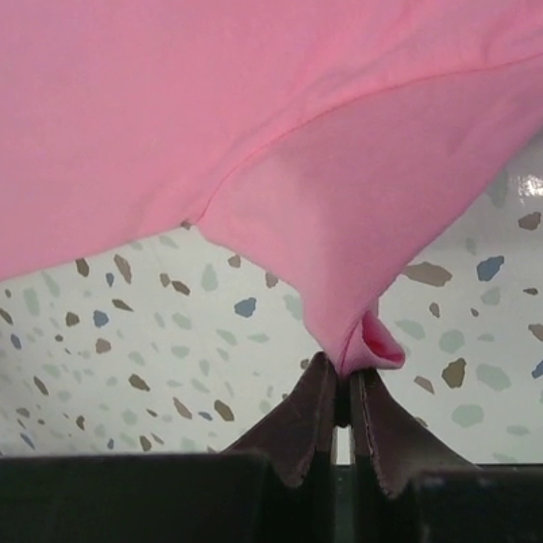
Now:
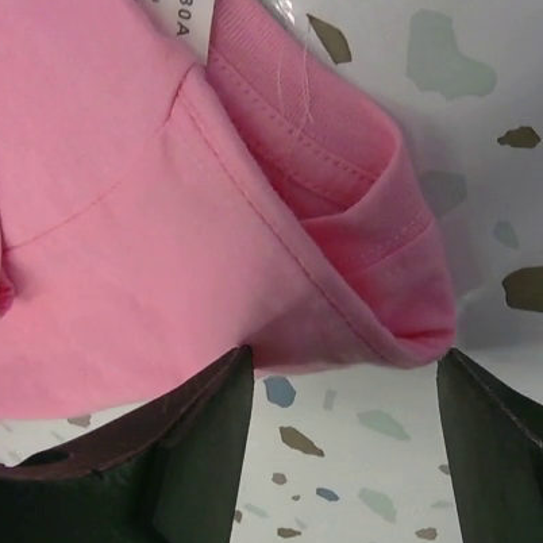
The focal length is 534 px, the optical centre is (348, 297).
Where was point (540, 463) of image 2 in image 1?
on the gripper
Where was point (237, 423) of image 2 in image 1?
on the gripper
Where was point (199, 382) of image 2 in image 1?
on the gripper
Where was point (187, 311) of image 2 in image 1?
out of view
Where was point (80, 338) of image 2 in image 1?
out of view
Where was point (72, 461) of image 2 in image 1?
on the gripper
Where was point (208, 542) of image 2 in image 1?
on the gripper
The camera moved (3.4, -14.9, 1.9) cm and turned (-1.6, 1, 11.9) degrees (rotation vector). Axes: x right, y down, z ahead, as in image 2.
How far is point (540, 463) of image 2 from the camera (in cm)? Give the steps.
Same point in image 1: it moves with the camera, so can't triangulate
Estimated depth ≈ 7.2 cm
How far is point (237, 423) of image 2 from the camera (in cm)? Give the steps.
Same point in image 1: it moves with the camera, so can't triangulate
Estimated depth ≈ 12.8 cm
